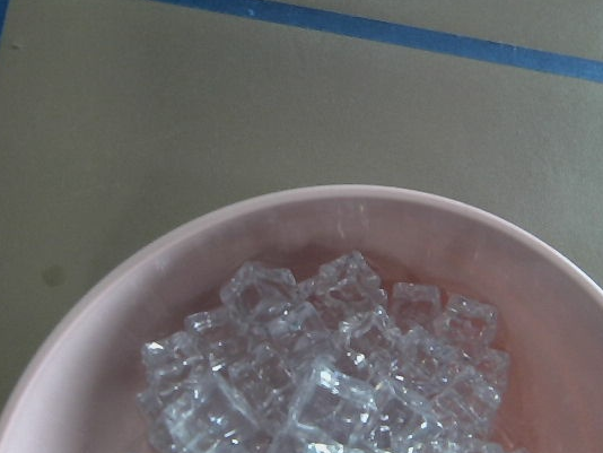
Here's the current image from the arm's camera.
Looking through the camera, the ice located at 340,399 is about 189 mm away.
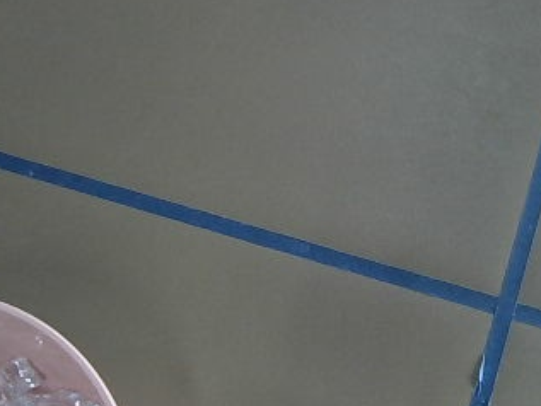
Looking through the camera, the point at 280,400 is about 424 mm away.
